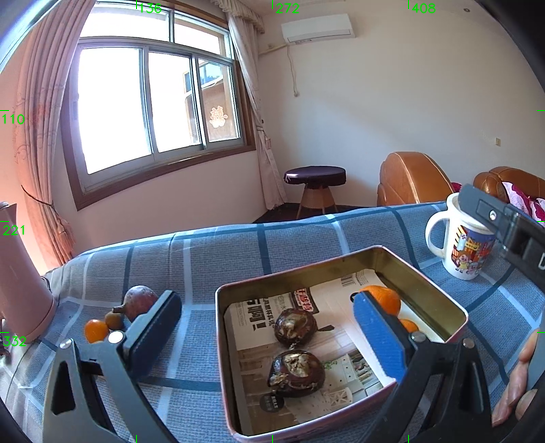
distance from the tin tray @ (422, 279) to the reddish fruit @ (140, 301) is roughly 30 centimeters
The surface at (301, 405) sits 12 centimeters from the camera.
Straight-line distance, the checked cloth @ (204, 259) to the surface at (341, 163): 226 centimeters.
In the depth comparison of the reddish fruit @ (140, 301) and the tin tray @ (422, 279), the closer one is the tin tray.
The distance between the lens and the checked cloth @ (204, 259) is 27 centimeters.
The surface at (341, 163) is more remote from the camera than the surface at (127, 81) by 129 centimeters.
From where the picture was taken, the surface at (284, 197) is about 242 centimeters away.
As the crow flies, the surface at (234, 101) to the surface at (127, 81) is 120 centimeters.
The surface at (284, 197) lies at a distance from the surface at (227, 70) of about 162 centimeters.
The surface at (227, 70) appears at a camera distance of 169 centimeters.
